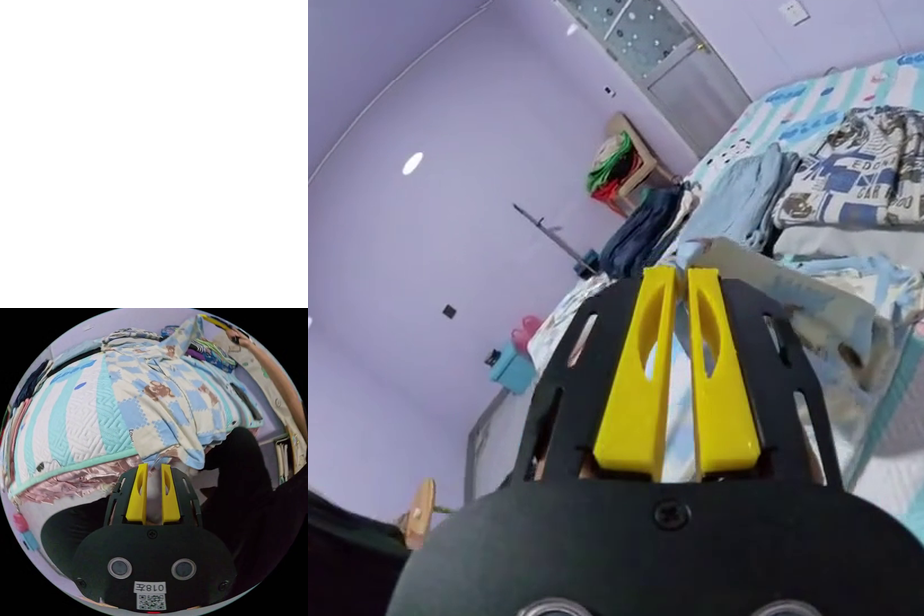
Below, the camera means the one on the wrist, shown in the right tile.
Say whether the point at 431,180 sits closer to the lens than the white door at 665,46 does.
nope

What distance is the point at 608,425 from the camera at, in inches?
2.8 in

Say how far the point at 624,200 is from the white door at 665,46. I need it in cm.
124.8 cm

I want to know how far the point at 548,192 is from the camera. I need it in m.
2.652 m

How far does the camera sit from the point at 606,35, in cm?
161.1 cm

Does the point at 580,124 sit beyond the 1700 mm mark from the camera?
yep

